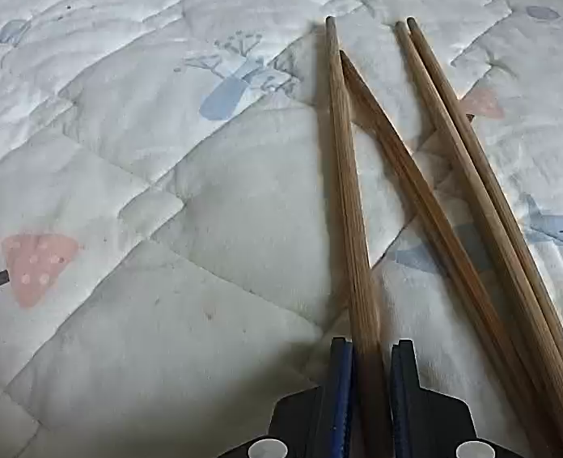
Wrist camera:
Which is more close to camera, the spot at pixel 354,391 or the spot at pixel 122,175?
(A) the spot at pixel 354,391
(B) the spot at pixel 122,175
A
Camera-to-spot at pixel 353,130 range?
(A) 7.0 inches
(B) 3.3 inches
A
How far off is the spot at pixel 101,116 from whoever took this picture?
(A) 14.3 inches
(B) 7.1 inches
B
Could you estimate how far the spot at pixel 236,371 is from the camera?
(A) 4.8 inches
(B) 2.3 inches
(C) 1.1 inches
A
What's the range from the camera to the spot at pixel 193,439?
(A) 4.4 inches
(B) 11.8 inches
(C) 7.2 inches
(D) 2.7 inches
A
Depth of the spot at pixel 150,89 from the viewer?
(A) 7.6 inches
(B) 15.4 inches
A
